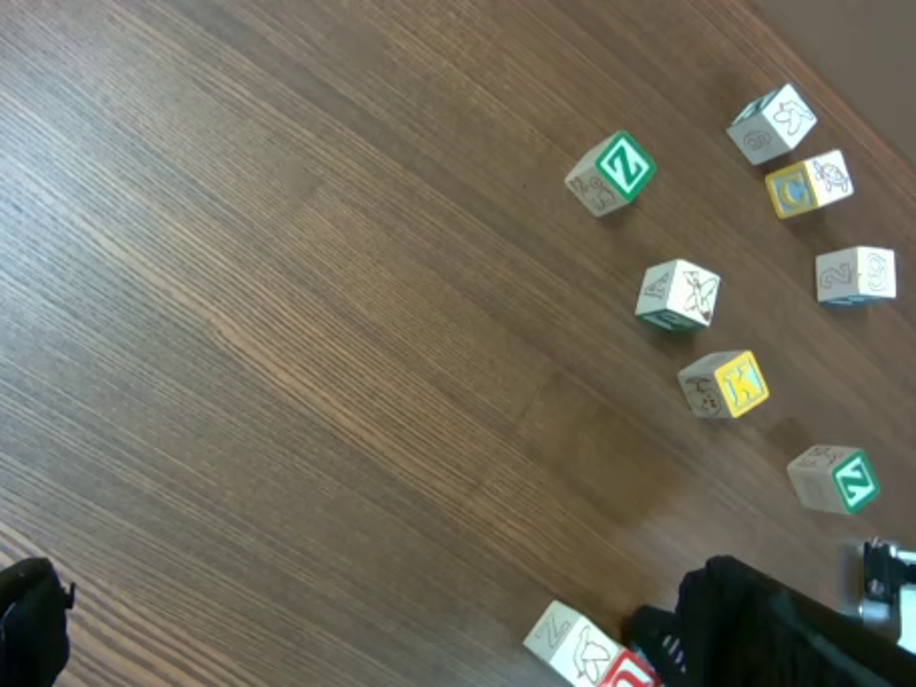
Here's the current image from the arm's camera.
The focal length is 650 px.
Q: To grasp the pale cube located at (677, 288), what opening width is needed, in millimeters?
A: 38 mm
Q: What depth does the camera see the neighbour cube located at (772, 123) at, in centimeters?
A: 38.5 cm
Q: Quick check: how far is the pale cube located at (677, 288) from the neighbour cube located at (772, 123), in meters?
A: 0.126 m
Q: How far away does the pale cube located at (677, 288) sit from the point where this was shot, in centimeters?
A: 35.8 cm
